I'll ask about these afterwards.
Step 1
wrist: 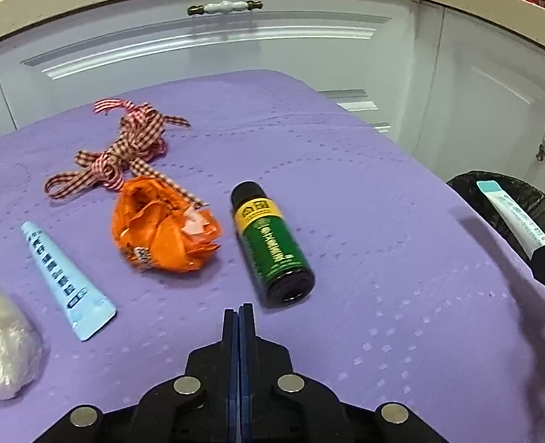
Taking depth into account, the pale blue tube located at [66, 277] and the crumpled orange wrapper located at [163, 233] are 2 inches apart.
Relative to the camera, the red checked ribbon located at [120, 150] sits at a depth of 8 inches.
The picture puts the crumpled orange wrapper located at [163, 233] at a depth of 6 inches.
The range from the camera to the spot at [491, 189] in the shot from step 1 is 7 inches.
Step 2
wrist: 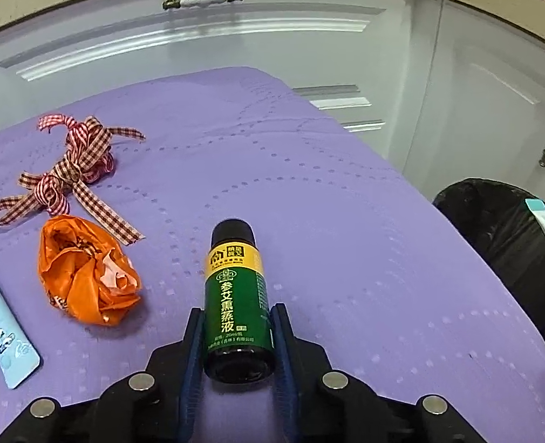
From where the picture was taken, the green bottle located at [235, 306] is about 4 inches away.
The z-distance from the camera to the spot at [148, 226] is 7 inches.
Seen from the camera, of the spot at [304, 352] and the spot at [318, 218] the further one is the spot at [318, 218].
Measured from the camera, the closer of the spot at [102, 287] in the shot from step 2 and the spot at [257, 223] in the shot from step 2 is the spot at [102, 287] in the shot from step 2.
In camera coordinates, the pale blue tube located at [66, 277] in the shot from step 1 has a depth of 6 inches.
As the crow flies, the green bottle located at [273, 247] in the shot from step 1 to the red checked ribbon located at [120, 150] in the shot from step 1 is 5 inches.
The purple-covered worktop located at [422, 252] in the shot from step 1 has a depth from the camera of 7 inches.
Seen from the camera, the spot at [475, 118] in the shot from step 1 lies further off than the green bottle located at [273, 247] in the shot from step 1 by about 15 inches.
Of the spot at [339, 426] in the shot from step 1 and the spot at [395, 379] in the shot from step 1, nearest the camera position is the spot at [339, 426] in the shot from step 1.
